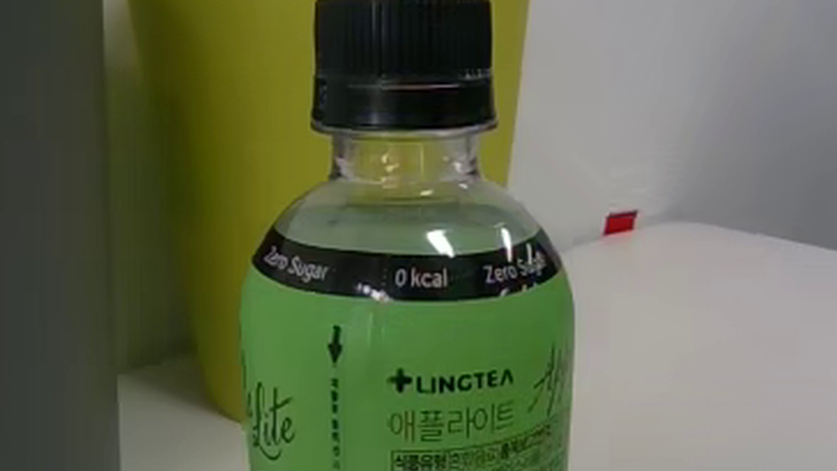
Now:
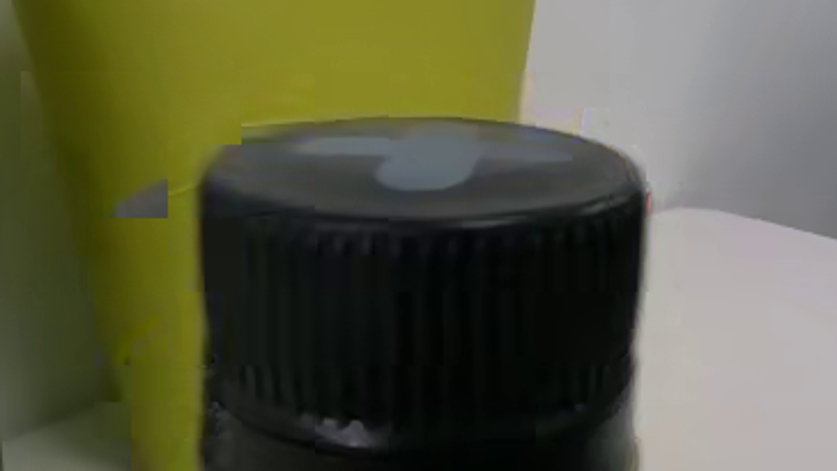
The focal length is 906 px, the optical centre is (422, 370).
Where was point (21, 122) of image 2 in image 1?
[121, 122]
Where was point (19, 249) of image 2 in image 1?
[114, 225]
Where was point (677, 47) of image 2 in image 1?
[663, 77]
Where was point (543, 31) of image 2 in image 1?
[545, 61]
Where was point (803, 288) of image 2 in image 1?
[775, 279]
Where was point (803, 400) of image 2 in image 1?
[765, 357]
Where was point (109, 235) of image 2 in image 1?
[198, 196]
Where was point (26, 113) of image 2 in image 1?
[125, 115]
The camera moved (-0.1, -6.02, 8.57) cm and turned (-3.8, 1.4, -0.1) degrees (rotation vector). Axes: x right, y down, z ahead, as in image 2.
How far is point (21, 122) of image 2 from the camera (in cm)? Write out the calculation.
Match in image 1: (121, 122)
Lens distortion: small
Without the rotation = (121, 122) rotated by (3.8, -1.4, 0.1) degrees = (90, 53)
Shift in x = 90 - 21 = 69 px
Pixels from centre = 90 - 422 = -332 px
Depth = (focal length * move right - pixels from centre * move ahead) / shift = (906 * (-0.1) - (-332) * 8.57) / 69 = (-90.6 - (-2845.24)) / 69 = 2754.64 / 69 = 39.9 cm
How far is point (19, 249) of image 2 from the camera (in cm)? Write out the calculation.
Match in image 1: (114, 225)
Lens distortion: small
Without the rotation = (114, 225) rotated by (3.8, -1.4, 0.1) degrees = (85, 160)
Shift in y = 160 - 249 = -89 px
Pixels from centre = 160 - 370 = -210 px
Depth = (focal length * move down - pixels from centre * move ahead) / shift = (906 * (-6.02) - (-210) * 8.57) / (-89) = (-5454.12 - (-1799.7)) / (-89) = -3654.42 / (-89) = 41.1 cm
